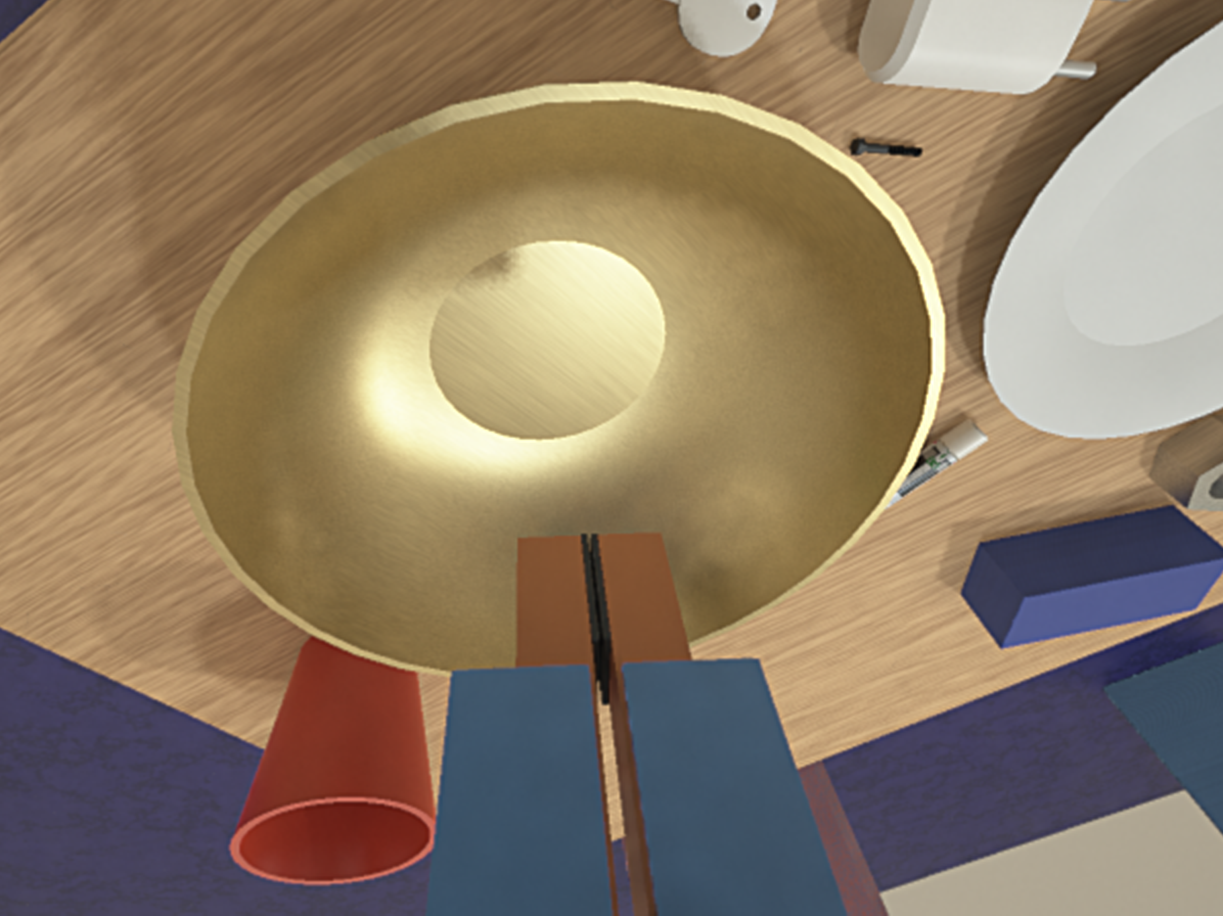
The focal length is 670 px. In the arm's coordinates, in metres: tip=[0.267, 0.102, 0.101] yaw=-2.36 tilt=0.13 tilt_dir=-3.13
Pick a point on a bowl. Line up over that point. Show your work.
Bowl: at (557, 367)
Going straight down, the gripper lands at: (540, 343)
Error right in the picture ~ 0.005 m
Error up in the picture ~ -0.011 m
Picture right, in the arm's axes = (cos(yaw), sin(yaw)) = (cos(-2.36), sin(-2.36)) = (-0.710, -0.704)
Picture up, in the arm's axes = (-sin(yaw), cos(yaw)) = (0.704, -0.710)
Move = error right * picture right + error up * picture up = 0.005 * (-0.710, -0.704) + (-0.011) * (0.704, -0.710) = (-0.011, 0.004) m
Target = tip + move = (0.267, 0.102) + (-0.011, 0.004) = (0.256, 0.106) m
Distance to move = sqrt((-0.011)**2 + 0.004**2) = 0.012 m
Lined up before moving (within 0.02 m)? 0.012 < 0.02, so yes
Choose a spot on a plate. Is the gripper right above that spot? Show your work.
Plate: at (1154, 250)
Going straight down, the gripper lands at: (540, 343)
Error right in the picture ~ 0.217 m
Error up in the picture ~ 0.016 m
Picture right, in the arm's axes = (cos(yaw), sin(yaw)) = (cos(-2.36), sin(-2.36)) = (-0.710, -0.704)
Picture up, in the arm's axes = (-sin(yaw), cos(yaw)) = (0.704, -0.710)
Move = error right * picture right + error up * picture up = 0.217 * (-0.710, -0.704) + 0.016 * (0.704, -0.710) = (-0.143, -0.164) m
Target = tip + move = (0.267, 0.102) + (-0.143, -0.164) = (0.124, -0.062) m
Distance to move = sqrt((-0.143)**2 + (-0.164)**2) = 0.218 m
Lined up (within 0.02 m)? 0.218 >= 0.02, so no
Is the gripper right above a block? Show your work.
Block: at (1093, 575)
Going straight down, the gripper lands at: (540, 343)
Error right in the picture ~ 0.248 m
Error up in the picture ~ -0.138 m
Picture right, in the arm's axes = (cos(yaw), sin(yaw)) = (cos(-2.36), sin(-2.36)) = (-0.710, -0.704)
Picture up, in the arm's axes = (-sin(yaw), cos(yaw)) = (0.704, -0.710)
Move = error right * picture right + error up * picture up = 0.248 * (-0.710, -0.704) + (-0.138) * (0.704, -0.710) = (-0.273, -0.077) m
Target = tip + move = (0.267, 0.102) + (-0.273, -0.077) = (-0.006, 0.025) m
Distance to move = sqrt((-0.273)**2 + (-0.077)**2) = 0.284 m
Lined up (within 0.02 m)? 0.284 >= 0.02, so no
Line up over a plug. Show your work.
Plug: at (980, 15)
Going straight down, the gripper lands at: (540, 343)
Error right in the picture ~ 0.107 m
Error up in the picture ~ 0.097 m
Picture right, in the arm's axes = (cos(yaw), sin(yaw)) = (cos(-2.36), sin(-2.36)) = (-0.710, -0.704)
Picture up, in the arm's axes = (-sin(yaw), cos(yaw)) = (0.704, -0.710)
Move = error right * picture right + error up * picture up = 0.107 * (-0.710, -0.704) + 0.097 * (0.704, -0.710) = (-0.008, -0.144) m
Target = tip + move = (0.267, 0.102) + (-0.008, -0.144) = (0.259, -0.042) m
Distance to move = sqrt((-0.008)**2 + (-0.144)**2) = 0.144 m
Lined up before moving (within 0.02 m)? 0.144 >= 0.02, so no
